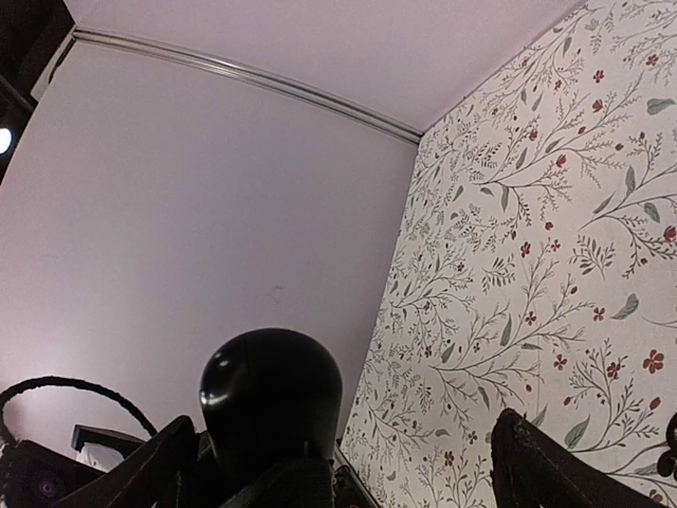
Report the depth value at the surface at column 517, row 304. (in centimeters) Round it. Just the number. 34
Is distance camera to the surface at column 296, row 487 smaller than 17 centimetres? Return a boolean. True
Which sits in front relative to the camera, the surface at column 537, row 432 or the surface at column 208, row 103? surface at column 537, row 432
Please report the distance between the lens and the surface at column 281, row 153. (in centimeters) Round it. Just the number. 77
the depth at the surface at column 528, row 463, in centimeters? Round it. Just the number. 7
